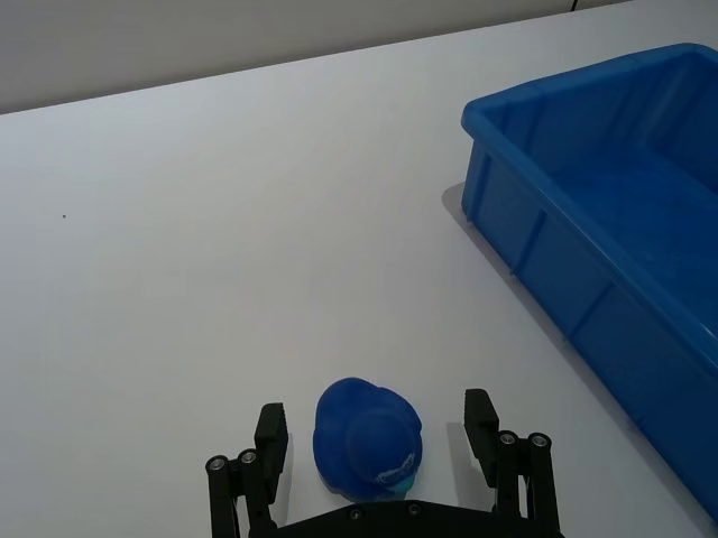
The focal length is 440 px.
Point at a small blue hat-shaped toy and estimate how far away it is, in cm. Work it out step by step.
Position in the image: (368, 441)
Edge pixels: (313, 439), (421, 439)
Apparent size = 421 - 313 = 108 px
Physical size ≈ 4.4 cm
Depth = focal length · physical size / apparent size = 440 · 4.4 / 108 = 17.9 cm
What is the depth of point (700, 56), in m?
0.271
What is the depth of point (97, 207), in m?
0.285
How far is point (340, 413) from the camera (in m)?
0.182
